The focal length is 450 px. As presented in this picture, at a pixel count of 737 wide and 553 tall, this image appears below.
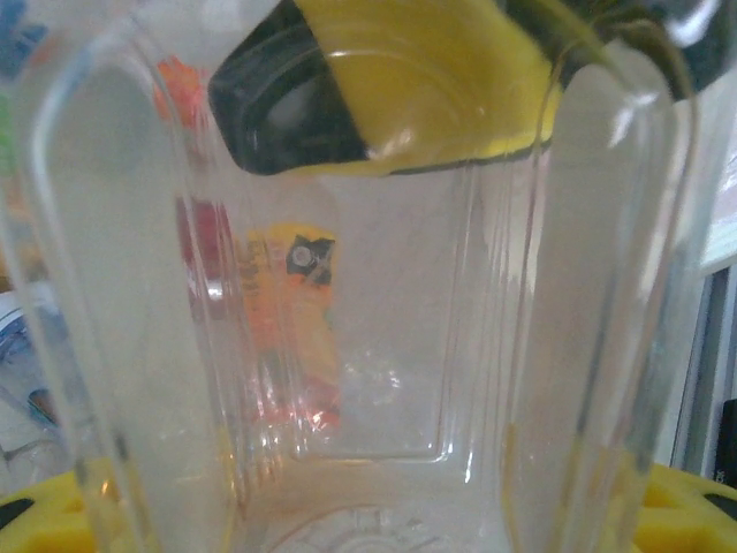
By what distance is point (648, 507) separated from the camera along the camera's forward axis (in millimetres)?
64

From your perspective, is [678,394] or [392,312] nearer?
[392,312]

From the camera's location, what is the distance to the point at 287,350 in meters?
0.220

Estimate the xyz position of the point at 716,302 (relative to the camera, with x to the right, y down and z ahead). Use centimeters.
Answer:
(37.2, 2.6, 47.0)

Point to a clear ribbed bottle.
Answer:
(369, 347)

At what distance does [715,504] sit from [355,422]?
0.561 feet

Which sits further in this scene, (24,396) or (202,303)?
(24,396)

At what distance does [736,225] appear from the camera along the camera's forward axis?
0.345 meters

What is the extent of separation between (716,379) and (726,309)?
0.098m

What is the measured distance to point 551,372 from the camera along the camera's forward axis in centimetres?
22.5

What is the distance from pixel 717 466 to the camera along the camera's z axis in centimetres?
37.1

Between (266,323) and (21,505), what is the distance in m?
0.156

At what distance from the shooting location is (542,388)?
0.741 feet

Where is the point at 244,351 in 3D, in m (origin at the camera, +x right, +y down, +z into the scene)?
(-0.056, 0.035, 0.217)

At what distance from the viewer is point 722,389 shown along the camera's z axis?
0.406 meters

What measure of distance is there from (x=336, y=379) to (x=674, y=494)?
0.170 m

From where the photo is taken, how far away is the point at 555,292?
0.222 m

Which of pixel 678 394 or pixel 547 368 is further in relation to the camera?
pixel 678 394
